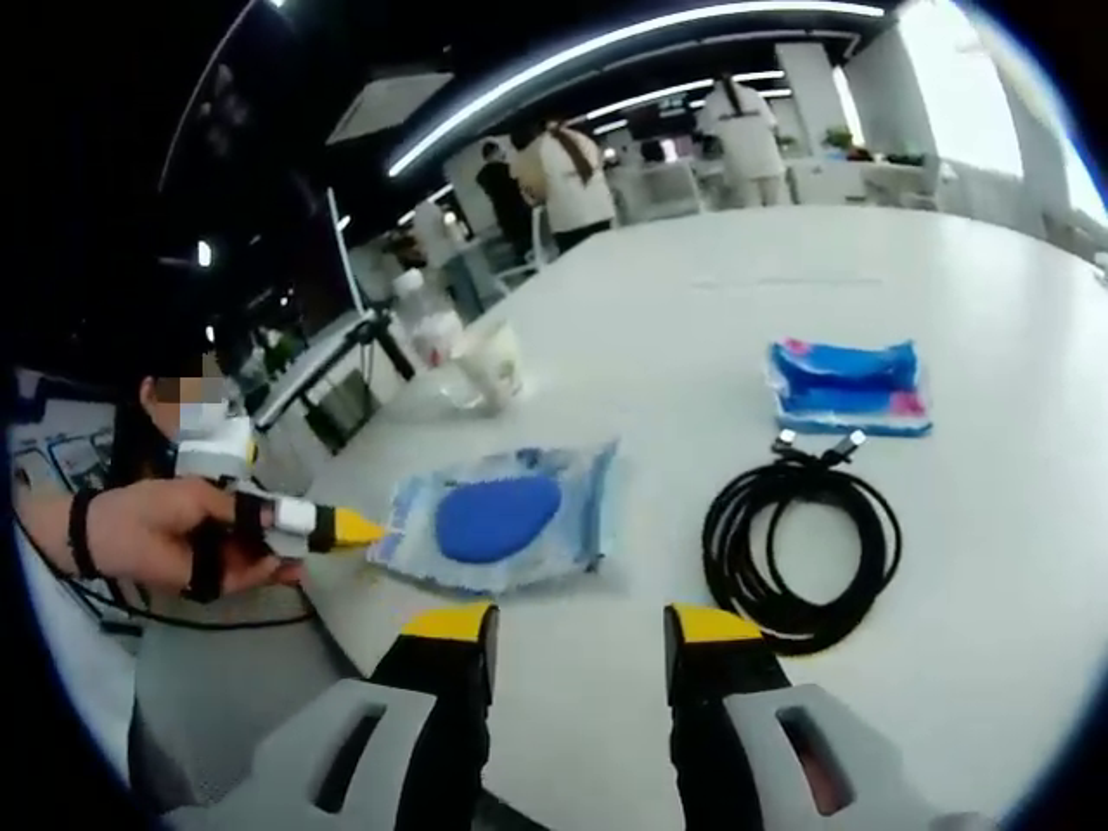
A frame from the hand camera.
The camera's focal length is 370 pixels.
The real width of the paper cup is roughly 5.7 cm.
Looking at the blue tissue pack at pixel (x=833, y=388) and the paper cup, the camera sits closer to the blue tissue pack.
